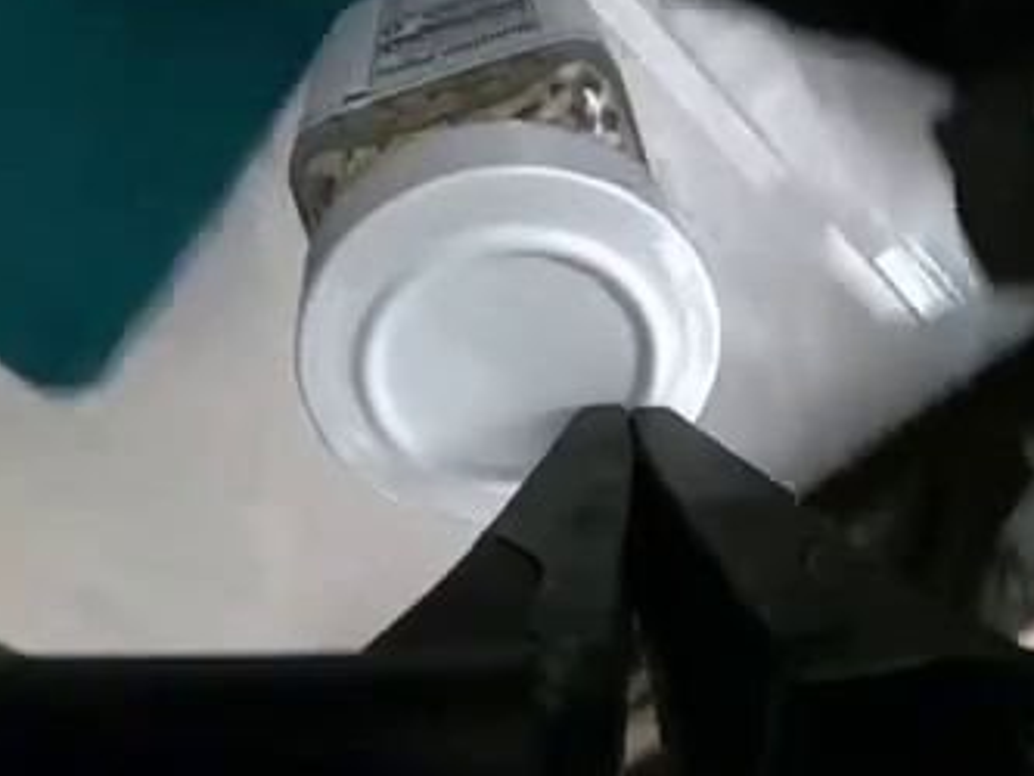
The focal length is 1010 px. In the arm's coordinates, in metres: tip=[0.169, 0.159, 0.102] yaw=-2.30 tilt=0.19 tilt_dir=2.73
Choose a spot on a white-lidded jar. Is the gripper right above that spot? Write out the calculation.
White-lidded jar: at (510, 290)
Going straight down, the gripper lands at: (560, 87)
Offset right in the picture ≈ -0.014 m
Offset up in the picture ≈ 0.017 m, after correcting for the viewing angle (in raw pixels, the point is below the landing spot)
Picture right, in the arm's axes = (cos(yaw), sin(yaw)) = (cos(-2.30), sin(-2.30)) = (-0.666, -0.746)
Picture up, in the arm's axes = (-sin(yaw), cos(yaw)) = (0.746, -0.666)
Move = offset right × picture right + offset up × picture up = -0.014 × (-0.666, -0.746) + 0.017 × (0.746, -0.666) = (0.022, -0.001) m
New position = tip + move = (0.169, 0.159) + (0.022, -0.001) = (0.191, 0.158) m
Distance to move = √(0.022² + (-0.001)²) = 0.022 m
Lined up (within 0.02 m)? 0.022 ≥ 0.02, so no
